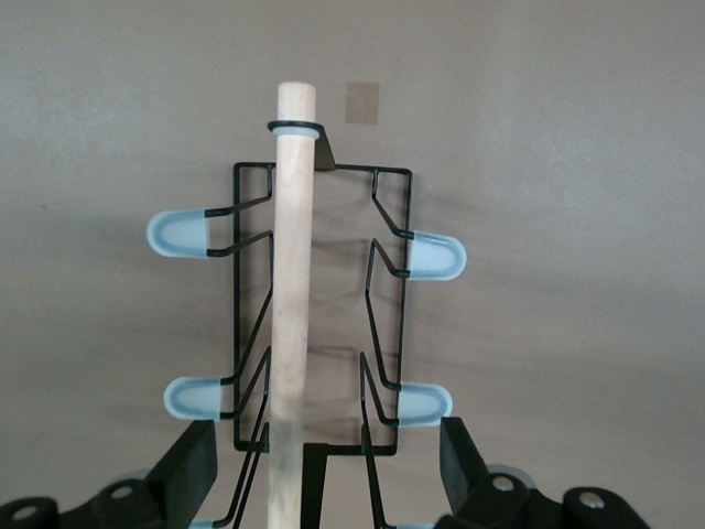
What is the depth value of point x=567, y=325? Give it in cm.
about 34.0 cm
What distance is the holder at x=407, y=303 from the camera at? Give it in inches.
about 13.2 in
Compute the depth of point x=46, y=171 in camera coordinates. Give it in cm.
about 31.8 cm
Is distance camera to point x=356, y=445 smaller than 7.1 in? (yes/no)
no
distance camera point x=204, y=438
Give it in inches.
about 5.6 in
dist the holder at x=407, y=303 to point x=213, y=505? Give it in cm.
about 23.8 cm
